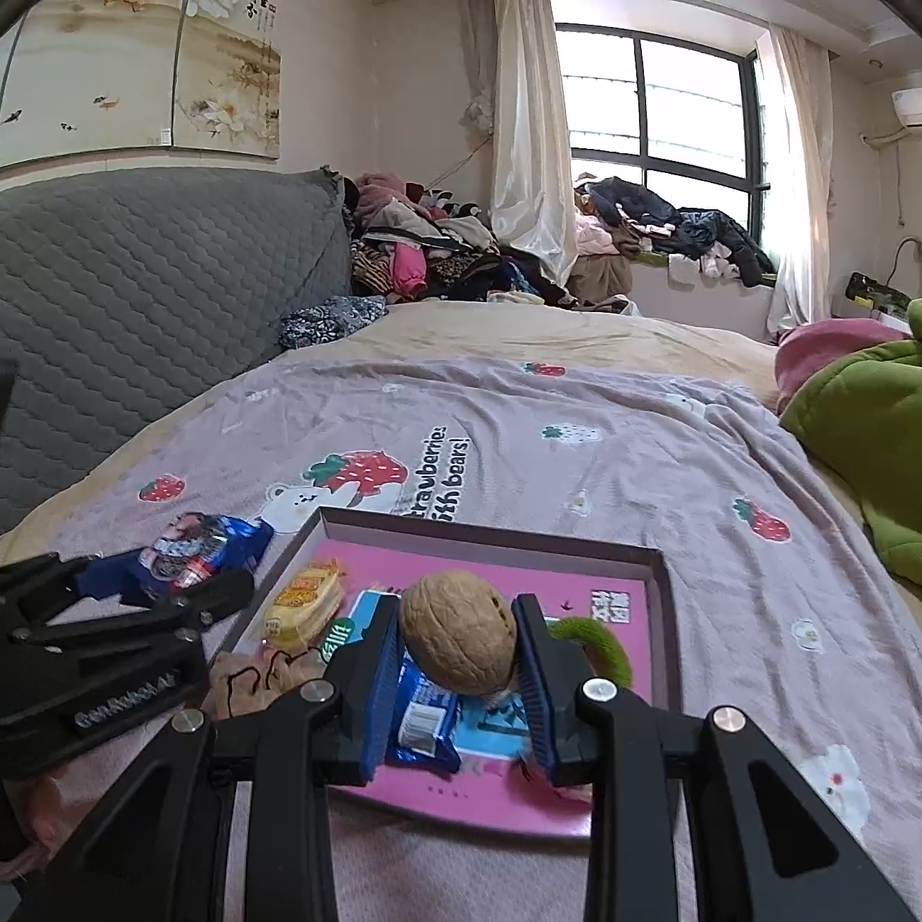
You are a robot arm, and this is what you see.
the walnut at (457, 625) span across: 1.0 inches
